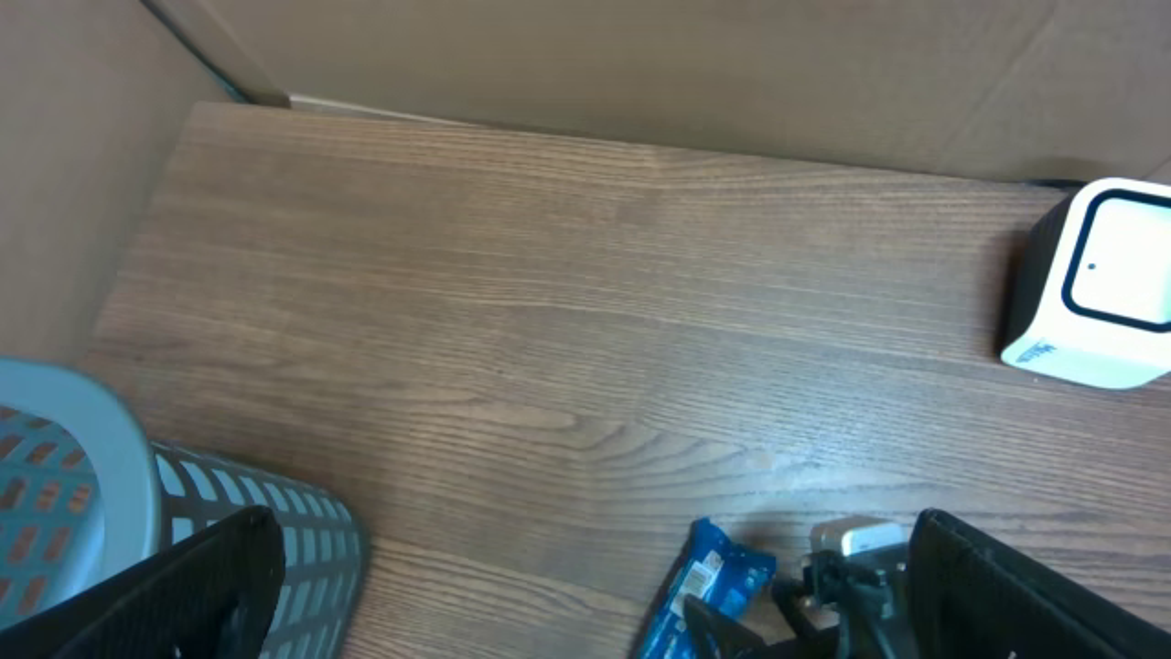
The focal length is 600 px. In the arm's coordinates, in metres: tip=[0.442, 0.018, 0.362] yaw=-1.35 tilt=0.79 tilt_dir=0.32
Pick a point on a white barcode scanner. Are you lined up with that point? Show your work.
White barcode scanner: pixel (1091, 293)
Spot straight below the gripper: (632, 536)
Gap right in the image ≈ 0.307 m
Gap up in the image ≈ 0.153 m
Image right, in the arm's axes = (cos(yaw), sin(yaw)) = (cos(-1.35), sin(-1.35)) = (0.219, -0.976)
Image up, in the arm's axes = (-sin(yaw), cos(yaw)) = (0.976, 0.219)
Move = gap right × image right + gap up × image up = 0.307 × (0.219, -0.976) + 0.153 × (0.976, 0.219) = (0.217, -0.266) m
Goal = tip + move = (0.442, 0.018) + (0.217, -0.266) = (0.659, -0.248) m
Distance to move = √(0.217² + (-0.266)²) = 0.343 m
Lined up (within 0.02 m)? 0.343 ≥ 0.02, so no
